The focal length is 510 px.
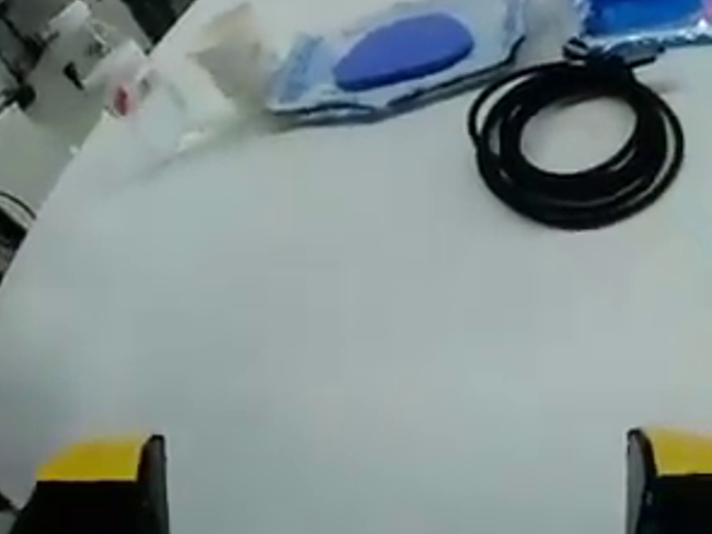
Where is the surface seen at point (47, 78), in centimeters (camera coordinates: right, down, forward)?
(-336.4, -192.2, 448.7)

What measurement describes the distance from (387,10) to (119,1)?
3.984 m

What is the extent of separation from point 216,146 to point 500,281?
0.304m

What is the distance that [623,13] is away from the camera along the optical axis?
0.265 metres

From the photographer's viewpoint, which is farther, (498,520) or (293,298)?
(293,298)

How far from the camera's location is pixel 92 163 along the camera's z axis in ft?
1.942

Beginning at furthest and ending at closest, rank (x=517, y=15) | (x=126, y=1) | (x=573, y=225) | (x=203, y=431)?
(x=126, y=1) > (x=517, y=15) > (x=203, y=431) > (x=573, y=225)

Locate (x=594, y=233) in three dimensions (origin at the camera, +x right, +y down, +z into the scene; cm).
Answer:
(10.6, -1.4, 21.0)

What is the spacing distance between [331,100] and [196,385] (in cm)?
21.7

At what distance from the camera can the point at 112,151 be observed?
57.2 cm

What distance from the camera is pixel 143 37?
3552 millimetres

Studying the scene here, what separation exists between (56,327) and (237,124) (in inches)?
9.71

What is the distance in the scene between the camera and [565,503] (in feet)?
0.511

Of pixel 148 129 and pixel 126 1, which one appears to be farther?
pixel 126 1

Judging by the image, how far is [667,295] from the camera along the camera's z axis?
0.579 feet

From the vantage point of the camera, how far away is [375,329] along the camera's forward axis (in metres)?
0.241

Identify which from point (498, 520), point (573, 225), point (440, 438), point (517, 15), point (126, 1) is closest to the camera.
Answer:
point (498, 520)

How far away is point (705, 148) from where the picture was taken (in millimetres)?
200

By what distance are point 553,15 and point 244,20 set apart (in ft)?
0.774

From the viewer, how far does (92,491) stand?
0.256ft

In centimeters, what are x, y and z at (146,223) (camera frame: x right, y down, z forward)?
(-18.2, -3.5, 41.6)

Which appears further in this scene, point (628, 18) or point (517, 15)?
point (517, 15)

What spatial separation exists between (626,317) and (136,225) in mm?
389
